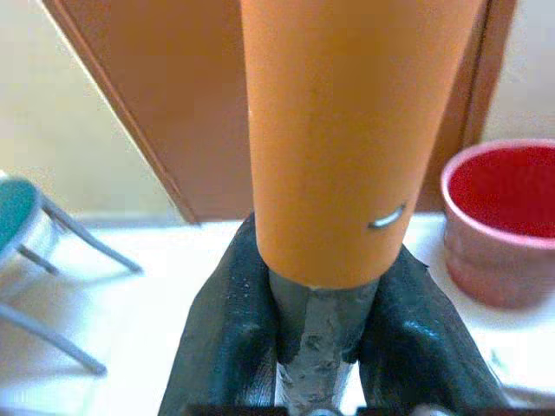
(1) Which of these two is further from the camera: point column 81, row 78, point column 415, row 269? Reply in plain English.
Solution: Point column 81, row 78 is farther.
